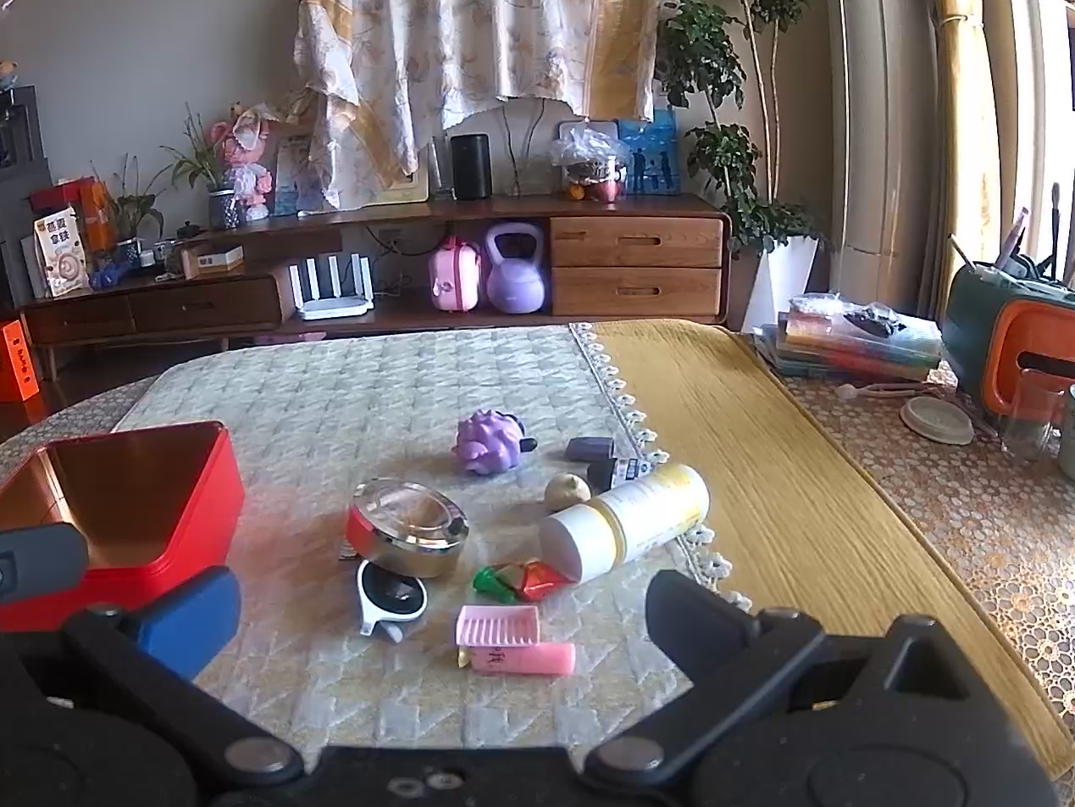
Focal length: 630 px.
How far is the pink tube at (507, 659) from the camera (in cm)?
31.8
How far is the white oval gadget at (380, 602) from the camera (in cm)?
35.7
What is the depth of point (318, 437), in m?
0.56
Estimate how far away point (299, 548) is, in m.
0.42
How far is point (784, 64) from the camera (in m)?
1.47
